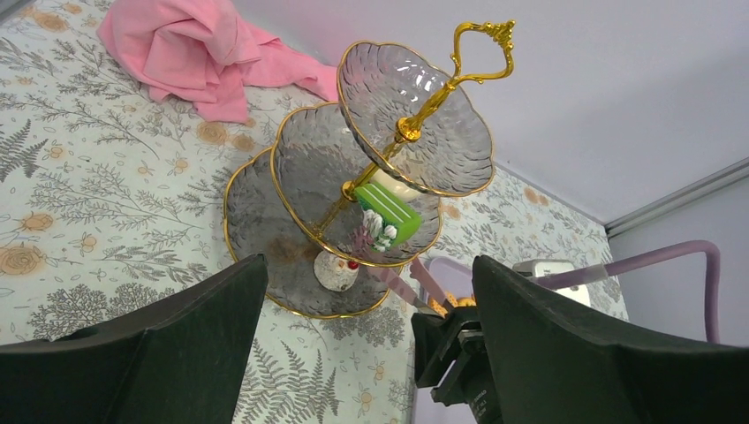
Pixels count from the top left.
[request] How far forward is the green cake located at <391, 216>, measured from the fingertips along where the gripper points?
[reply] 15.3cm.
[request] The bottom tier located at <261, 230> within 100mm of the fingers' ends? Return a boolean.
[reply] False
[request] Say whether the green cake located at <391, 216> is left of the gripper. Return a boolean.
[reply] False
